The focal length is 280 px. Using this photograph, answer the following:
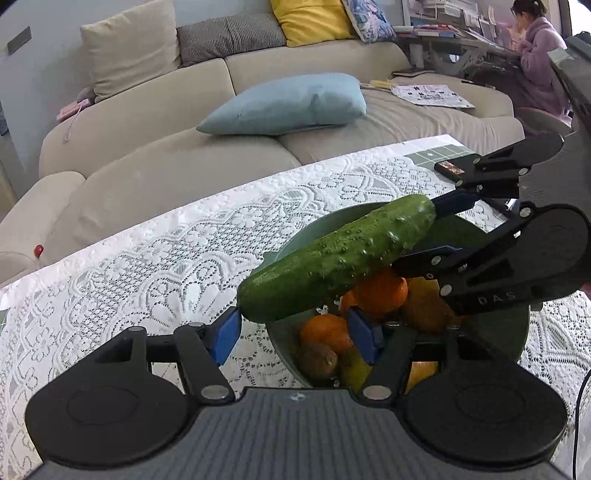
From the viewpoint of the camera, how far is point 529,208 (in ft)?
0.35

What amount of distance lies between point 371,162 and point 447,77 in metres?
0.99

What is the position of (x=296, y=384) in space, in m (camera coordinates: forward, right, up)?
(0.211, 0.000, -0.116)

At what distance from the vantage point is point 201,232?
0.40 meters

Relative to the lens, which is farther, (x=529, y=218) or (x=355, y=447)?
(x=529, y=218)

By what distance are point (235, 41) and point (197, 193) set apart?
0.92 m

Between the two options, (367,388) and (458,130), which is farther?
(458,130)

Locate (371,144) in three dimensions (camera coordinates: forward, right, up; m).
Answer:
(0.604, 0.176, 0.242)

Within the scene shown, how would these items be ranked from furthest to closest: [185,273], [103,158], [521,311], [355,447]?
[103,158] → [185,273] → [521,311] → [355,447]

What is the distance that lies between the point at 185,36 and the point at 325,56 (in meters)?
0.67

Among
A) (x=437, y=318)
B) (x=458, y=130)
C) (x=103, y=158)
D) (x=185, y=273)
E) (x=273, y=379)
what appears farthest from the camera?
(x=103, y=158)

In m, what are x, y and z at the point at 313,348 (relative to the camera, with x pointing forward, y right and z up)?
(0.179, 0.011, -0.069)

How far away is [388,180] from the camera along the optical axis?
44.5cm

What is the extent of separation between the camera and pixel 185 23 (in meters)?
0.89

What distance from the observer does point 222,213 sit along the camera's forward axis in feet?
1.41

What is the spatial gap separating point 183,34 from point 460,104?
3.986 ft

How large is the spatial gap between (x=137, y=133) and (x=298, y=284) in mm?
1133

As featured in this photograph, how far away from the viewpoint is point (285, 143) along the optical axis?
69.6 cm

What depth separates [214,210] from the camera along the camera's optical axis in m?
0.44

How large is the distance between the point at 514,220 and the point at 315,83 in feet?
2.26

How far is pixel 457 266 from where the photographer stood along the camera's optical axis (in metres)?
0.13

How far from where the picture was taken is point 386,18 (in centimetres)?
106.0
